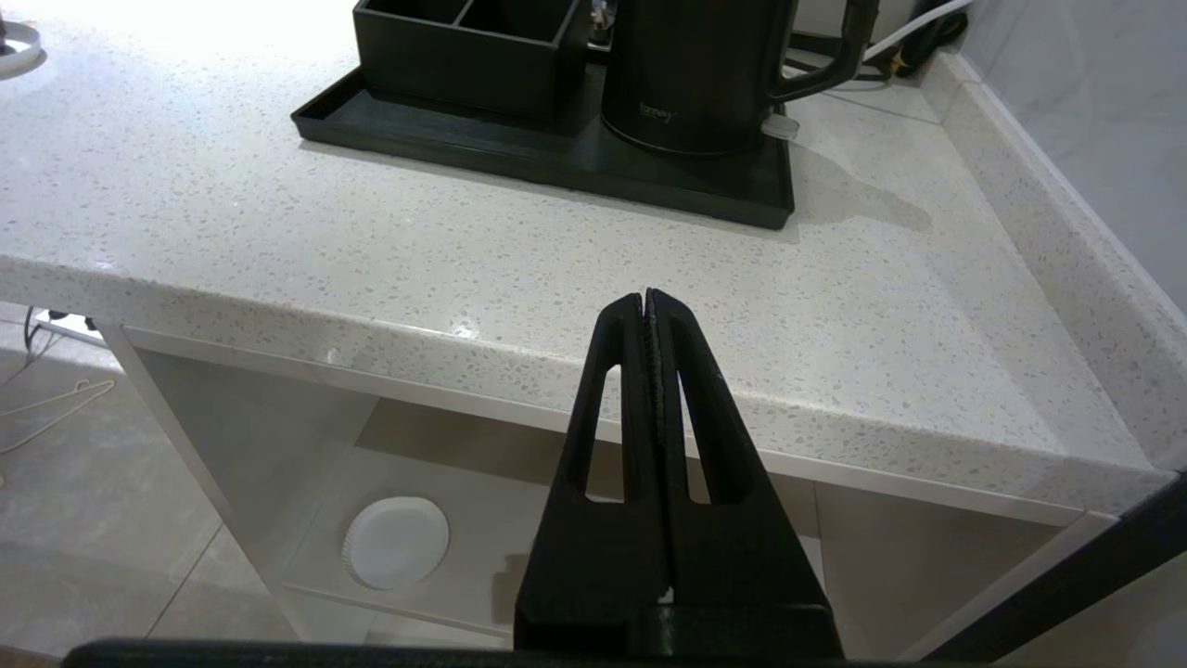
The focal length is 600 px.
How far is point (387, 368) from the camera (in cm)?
31.0
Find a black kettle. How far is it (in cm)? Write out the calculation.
Position in the image: (698, 82)
Endpoints: (606, 77), (851, 77)
Size in the image = 851 − 606 = 245 px
Real size ≈ 17.9 cm
Depth = focal length × real size ÷ size in the image = 600 × 17.9 ÷ 245 = 43.8 cm
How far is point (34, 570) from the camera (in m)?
1.044
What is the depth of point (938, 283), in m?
0.381
